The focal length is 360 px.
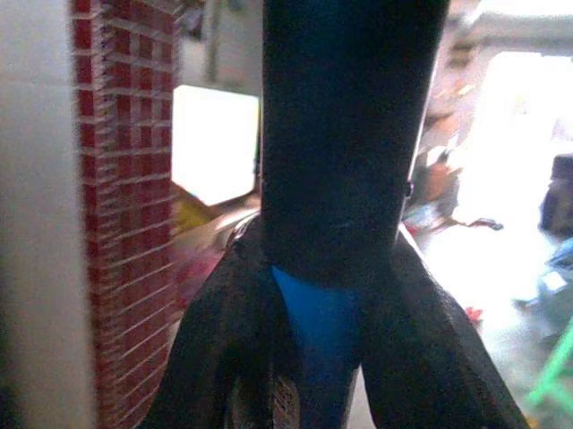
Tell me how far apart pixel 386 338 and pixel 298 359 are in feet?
0.068

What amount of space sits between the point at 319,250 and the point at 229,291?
0.057 feet

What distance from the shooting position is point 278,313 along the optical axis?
69 mm

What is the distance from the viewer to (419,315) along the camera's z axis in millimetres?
60

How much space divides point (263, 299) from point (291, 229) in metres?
0.014

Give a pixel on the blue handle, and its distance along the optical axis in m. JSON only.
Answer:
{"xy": [326, 331], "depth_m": 0.070}

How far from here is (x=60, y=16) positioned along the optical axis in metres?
0.556

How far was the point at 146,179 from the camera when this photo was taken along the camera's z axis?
64.0 cm

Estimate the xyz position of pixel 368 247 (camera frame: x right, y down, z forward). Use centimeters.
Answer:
(1.4, 0.6, 6.3)

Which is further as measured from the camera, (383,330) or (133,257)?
(133,257)

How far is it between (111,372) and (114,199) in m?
0.361

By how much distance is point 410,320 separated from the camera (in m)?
0.060

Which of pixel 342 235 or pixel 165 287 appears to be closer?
pixel 342 235

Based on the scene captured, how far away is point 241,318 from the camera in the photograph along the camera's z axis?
0.061m

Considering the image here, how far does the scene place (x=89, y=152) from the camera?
0.589m

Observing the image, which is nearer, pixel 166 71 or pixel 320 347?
pixel 320 347

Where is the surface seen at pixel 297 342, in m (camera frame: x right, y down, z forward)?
(0.002, 0.026, 0.073)

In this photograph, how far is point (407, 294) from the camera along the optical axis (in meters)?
0.062
